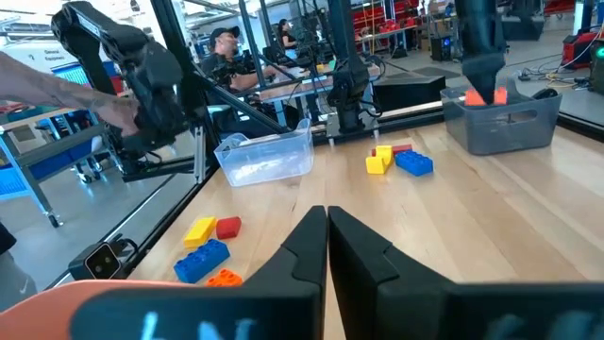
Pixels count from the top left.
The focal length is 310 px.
(1) how do i move the hand so it points straight at the yellow block near (204, 226), left/right and up/down
Give it in inches.
Solution: 6.3 inches left and 7.6 inches down to line up with the yellow block near (204, 226).
(2) Which way should the end effector shift to line up with the blue brick near (202, 260), left or right?
Solution: From what I can see, left.
(3) Ignoring left-right and up-down, how far ahead of the fingers along the tool axis is the blue brick near (202, 260) in inches?
Solution: Something like 8.8 inches.
